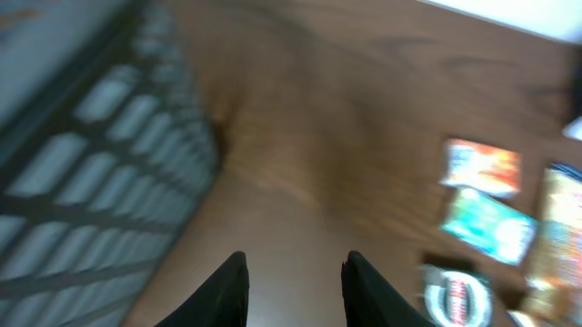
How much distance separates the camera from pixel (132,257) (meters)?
Roughly 0.245 meters
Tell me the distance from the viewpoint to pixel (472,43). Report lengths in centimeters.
Roughly 41.7 centimeters
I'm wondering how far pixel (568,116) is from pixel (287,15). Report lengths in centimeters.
Roughly 40.0 centimeters
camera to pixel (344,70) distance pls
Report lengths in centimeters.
Roughly 40.1 centimeters
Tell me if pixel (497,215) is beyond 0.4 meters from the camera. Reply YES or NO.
NO
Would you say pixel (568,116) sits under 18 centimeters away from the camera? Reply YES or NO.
NO
